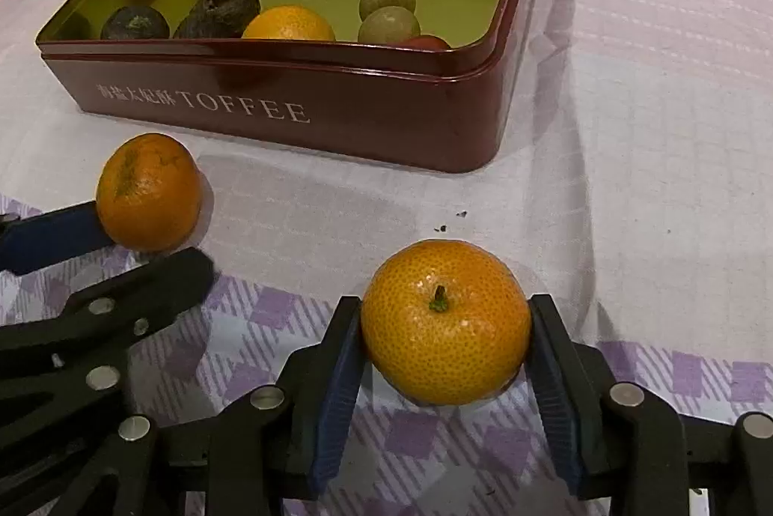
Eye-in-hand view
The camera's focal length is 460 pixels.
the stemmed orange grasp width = 1.5 inches
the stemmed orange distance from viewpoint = 3.8 inches
